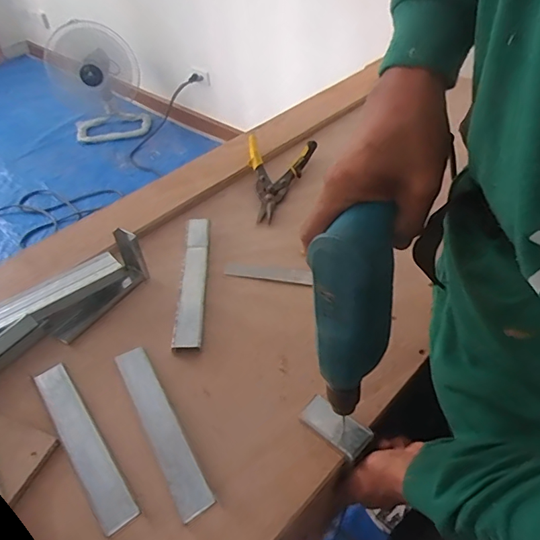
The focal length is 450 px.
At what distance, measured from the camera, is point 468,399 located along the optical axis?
411 mm

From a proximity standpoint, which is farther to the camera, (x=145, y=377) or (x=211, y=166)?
(x=211, y=166)

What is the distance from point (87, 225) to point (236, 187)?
0.268 metres

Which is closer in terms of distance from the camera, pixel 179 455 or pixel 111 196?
pixel 179 455

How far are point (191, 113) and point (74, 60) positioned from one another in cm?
61.4

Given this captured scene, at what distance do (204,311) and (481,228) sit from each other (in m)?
0.397

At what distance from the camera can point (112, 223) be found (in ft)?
2.472

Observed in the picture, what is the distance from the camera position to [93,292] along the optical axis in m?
0.638

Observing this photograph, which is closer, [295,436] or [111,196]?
[295,436]

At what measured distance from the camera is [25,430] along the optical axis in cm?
50.5

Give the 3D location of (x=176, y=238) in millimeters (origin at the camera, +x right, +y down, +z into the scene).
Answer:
(-157, -53, 769)

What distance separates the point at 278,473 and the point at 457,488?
18.6cm

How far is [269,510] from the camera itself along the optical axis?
1.456 feet

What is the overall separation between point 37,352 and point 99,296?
0.107 metres

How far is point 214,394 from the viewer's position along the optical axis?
54.0 cm

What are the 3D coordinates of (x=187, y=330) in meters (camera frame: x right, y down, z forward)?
(-0.108, 0.079, 0.593)

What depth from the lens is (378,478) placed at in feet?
1.468

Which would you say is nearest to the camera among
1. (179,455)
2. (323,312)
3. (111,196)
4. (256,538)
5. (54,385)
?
(323,312)

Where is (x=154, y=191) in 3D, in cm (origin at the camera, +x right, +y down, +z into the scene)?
(-20.9, -14.1, 82.2)

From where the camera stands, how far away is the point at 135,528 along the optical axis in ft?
1.435

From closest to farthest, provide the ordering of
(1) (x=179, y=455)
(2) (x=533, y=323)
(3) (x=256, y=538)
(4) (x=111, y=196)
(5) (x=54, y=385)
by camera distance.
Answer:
(2) (x=533, y=323) < (3) (x=256, y=538) < (1) (x=179, y=455) < (5) (x=54, y=385) < (4) (x=111, y=196)

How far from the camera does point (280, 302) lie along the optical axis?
0.636 meters

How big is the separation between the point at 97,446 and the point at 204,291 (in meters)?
0.241
